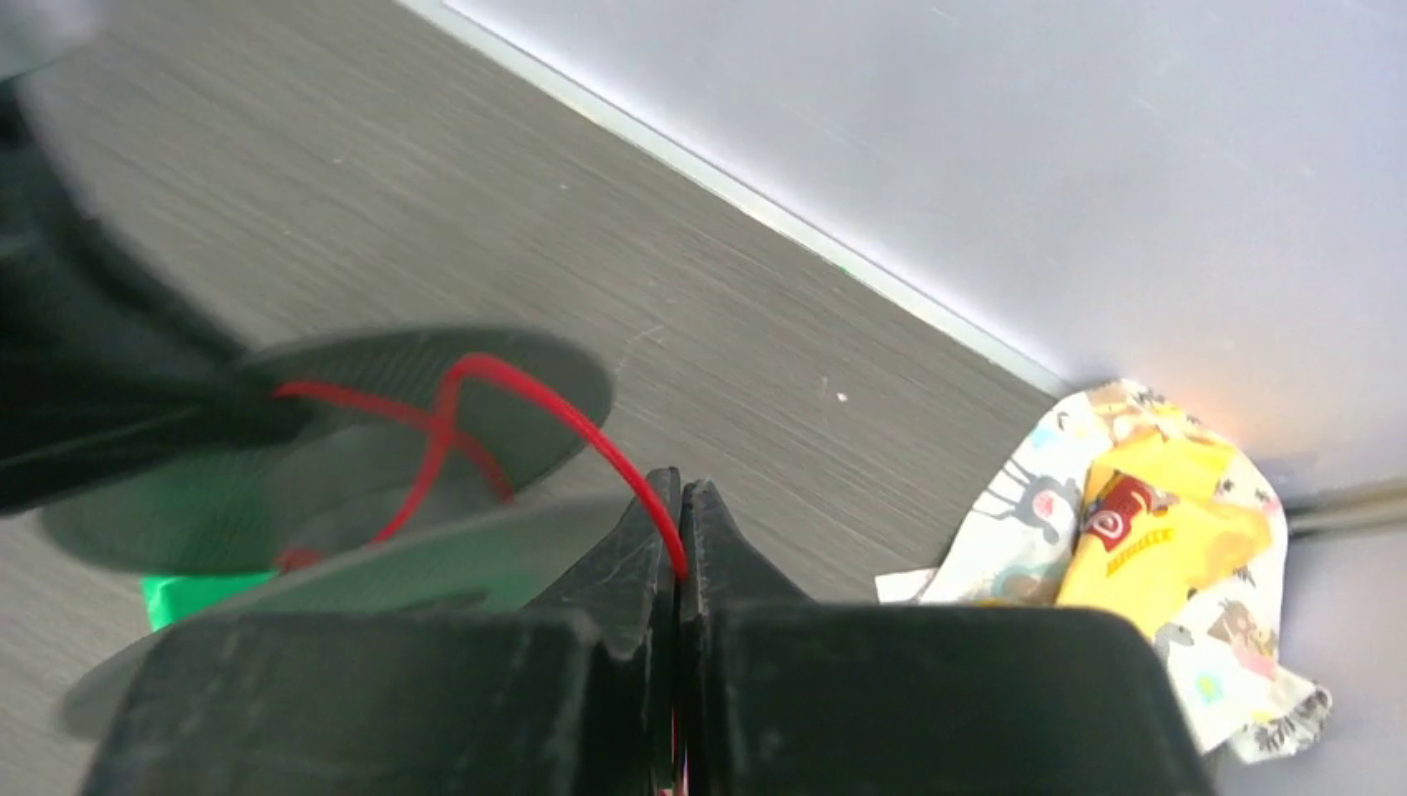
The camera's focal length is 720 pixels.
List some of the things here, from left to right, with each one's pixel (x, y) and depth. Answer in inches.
1. green plastic object: [168, 599], 14.7 in
2. colorful patterned cloth: [1119, 499], 21.6 in

